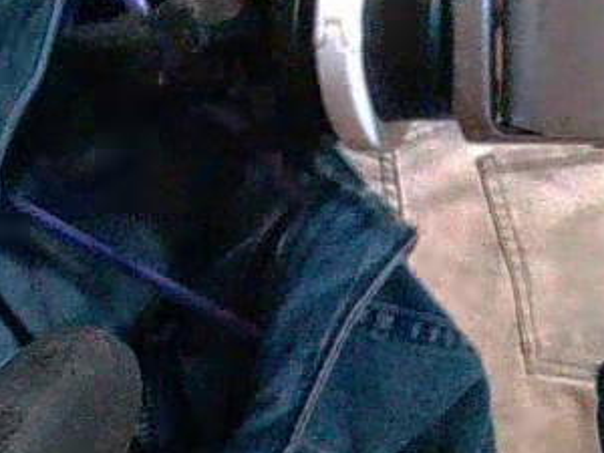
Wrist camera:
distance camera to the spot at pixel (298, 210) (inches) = 11.3
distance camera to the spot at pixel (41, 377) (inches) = 3.2
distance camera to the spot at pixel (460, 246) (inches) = 18.5
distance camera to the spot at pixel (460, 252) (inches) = 18.6
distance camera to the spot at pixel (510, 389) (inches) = 19.5
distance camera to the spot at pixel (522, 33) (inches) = 8.3
